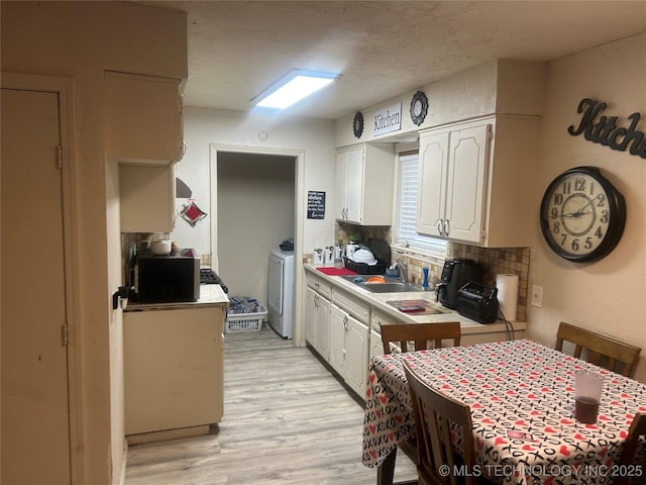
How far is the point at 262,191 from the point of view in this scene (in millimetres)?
5727

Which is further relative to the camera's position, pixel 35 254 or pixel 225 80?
pixel 225 80

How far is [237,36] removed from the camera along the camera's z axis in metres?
2.39

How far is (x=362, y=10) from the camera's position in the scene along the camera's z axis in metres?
2.02

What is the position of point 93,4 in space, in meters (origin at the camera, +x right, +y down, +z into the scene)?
(-0.98, -1.02, 1.93)

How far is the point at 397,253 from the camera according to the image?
4.33 metres

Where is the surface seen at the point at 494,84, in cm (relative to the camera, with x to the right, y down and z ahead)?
(100, -93, 264)

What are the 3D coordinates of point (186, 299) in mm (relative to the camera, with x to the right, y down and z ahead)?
(-917, 383, 3021)

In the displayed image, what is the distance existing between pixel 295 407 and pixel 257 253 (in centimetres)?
262

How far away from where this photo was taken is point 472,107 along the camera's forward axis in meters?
2.81

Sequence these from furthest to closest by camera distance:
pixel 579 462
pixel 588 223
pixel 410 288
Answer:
pixel 410 288, pixel 588 223, pixel 579 462

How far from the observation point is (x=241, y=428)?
321 cm

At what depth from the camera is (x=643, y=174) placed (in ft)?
7.07

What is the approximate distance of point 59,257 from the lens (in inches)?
76.9

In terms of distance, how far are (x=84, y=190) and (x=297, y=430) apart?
2.17 m

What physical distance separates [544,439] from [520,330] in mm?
1413

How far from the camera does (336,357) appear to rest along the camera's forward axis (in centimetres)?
405

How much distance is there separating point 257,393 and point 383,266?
1656 millimetres

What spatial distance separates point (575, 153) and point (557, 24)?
2.39 ft

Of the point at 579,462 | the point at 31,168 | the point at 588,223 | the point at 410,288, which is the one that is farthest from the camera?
the point at 410,288

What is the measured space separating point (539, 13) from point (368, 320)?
2.23 metres

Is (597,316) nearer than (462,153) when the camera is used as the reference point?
Yes
